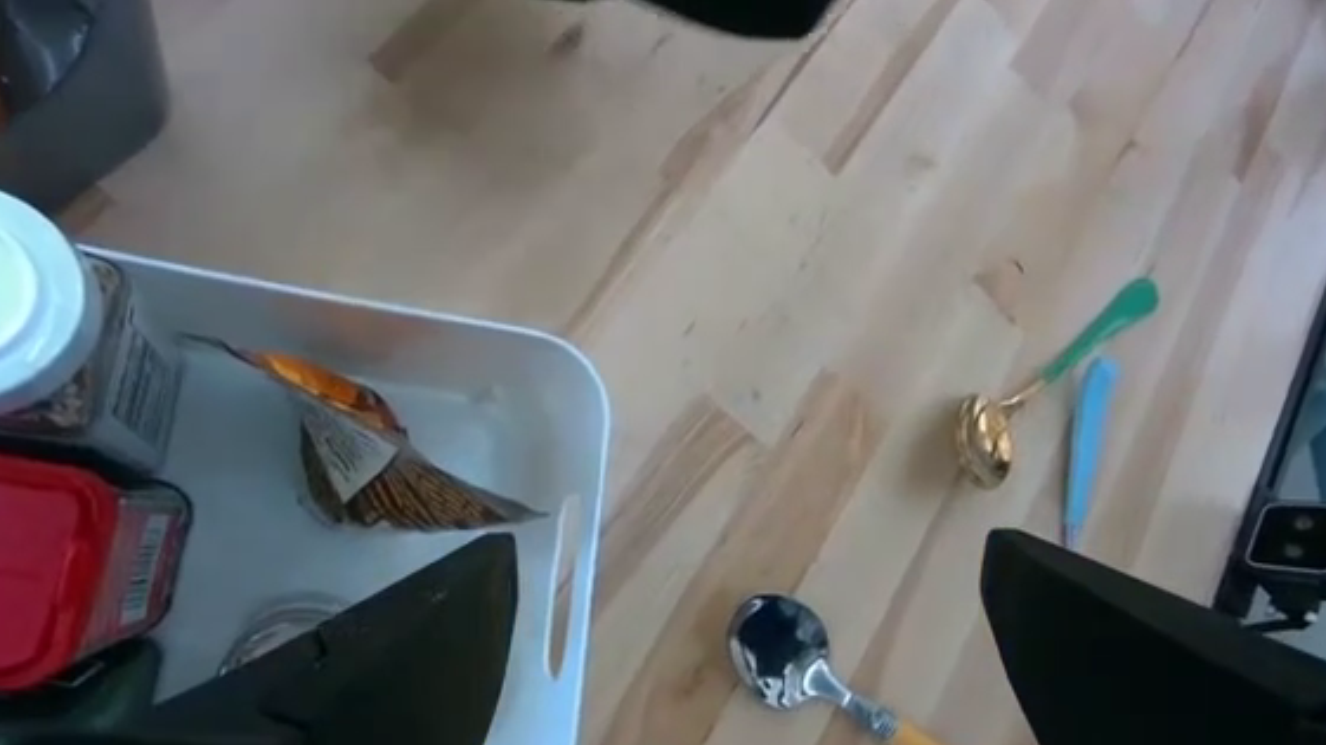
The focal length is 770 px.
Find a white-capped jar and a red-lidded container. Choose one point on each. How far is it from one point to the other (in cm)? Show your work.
White-capped jar: pixel (48, 360), depth ≈ 14.6 cm
Red-lidded container: pixel (48, 547), depth ≈ 16.2 cm
Offset across the image ≈ 4.1 cm
Depth offset = 16.2 − 14.6 = 1.6 cm
Straight-line distance = √(offset across the image² + depth offset²) = √(4.1² + 1.6²) = 4.4 cm
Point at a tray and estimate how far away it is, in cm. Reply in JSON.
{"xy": [495, 407], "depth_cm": 28.7}
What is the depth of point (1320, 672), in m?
0.065
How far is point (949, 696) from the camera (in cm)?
35.0
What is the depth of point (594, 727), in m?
0.288
